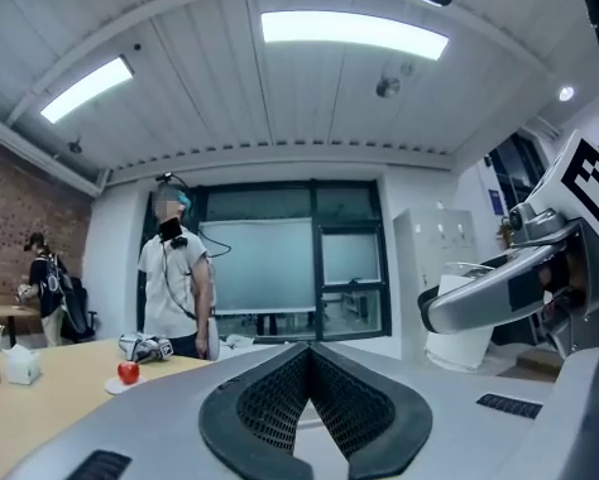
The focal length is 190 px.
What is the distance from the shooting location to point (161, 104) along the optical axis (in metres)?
1.507

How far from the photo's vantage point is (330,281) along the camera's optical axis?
2394 mm

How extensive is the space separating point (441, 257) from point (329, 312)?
4.780ft

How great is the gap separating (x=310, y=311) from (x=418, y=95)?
9.029 feet

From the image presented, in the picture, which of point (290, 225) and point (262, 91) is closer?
point (262, 91)

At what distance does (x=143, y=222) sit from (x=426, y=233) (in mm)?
3777

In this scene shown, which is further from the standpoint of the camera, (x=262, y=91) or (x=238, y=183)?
(x=238, y=183)

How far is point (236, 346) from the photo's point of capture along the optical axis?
78.57 inches

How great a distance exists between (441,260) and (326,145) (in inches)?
76.57

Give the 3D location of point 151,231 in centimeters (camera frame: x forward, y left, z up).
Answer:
(250.3, 225.6, 14.5)

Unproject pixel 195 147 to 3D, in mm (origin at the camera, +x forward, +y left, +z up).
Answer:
(2257, 1391, 1250)

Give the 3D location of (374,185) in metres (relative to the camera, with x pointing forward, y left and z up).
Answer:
(2.661, -1.103, 0.820)

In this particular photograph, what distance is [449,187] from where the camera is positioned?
7.760 feet

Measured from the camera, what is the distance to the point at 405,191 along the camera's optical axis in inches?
92.41

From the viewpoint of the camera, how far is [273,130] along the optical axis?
6.967ft

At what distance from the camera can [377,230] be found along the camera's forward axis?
250.7 cm

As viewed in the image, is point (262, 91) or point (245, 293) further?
point (245, 293)

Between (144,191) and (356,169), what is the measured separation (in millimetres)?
3213

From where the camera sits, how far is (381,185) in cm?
250.4

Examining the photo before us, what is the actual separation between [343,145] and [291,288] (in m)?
1.994

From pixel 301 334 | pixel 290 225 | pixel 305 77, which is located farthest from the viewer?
pixel 290 225

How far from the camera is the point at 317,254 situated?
8.001ft

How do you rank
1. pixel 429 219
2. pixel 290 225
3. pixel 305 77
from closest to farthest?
pixel 305 77, pixel 429 219, pixel 290 225
